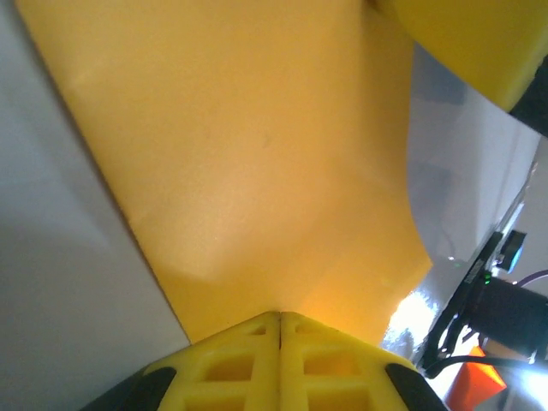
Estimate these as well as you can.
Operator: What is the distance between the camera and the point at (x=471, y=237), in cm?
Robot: Around 29.5 centimetres.
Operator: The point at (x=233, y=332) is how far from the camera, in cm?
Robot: Around 7.8 centimetres.
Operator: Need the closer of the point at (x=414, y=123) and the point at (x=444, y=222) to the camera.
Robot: The point at (x=414, y=123).
